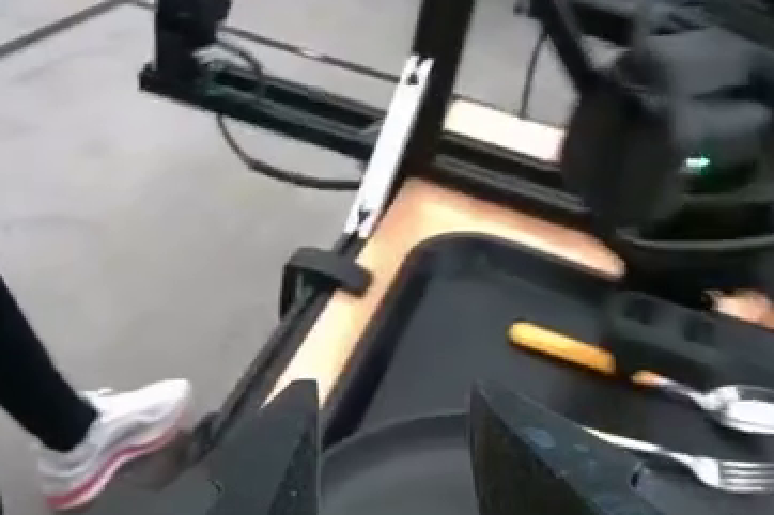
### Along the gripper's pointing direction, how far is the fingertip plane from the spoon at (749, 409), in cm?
29.4

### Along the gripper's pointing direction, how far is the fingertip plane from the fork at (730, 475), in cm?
24.8

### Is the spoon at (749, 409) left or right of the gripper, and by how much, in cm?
right by 25.8

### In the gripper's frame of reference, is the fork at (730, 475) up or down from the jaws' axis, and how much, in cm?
down by 19.4

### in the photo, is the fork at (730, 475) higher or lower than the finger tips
Lower.

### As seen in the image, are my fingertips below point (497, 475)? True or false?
False.

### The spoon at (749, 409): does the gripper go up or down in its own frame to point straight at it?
down

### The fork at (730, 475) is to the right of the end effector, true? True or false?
True.

